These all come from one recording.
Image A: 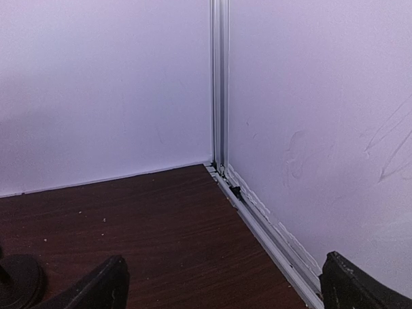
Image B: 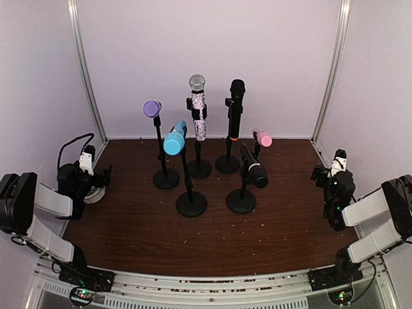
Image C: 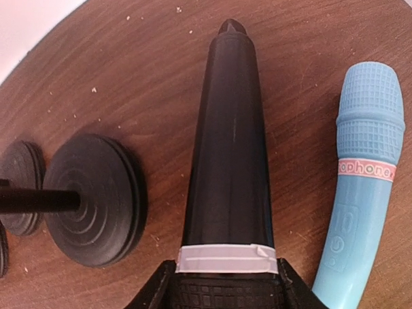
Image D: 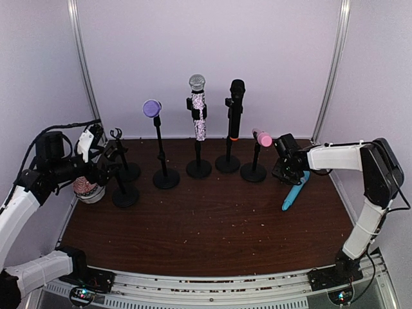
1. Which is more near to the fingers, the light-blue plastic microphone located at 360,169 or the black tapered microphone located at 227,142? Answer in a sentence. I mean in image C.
Of the light-blue plastic microphone located at 360,169 and the black tapered microphone located at 227,142, the one with less distance to the fingertips is the black tapered microphone.
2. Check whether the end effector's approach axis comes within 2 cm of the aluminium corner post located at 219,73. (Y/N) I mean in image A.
N
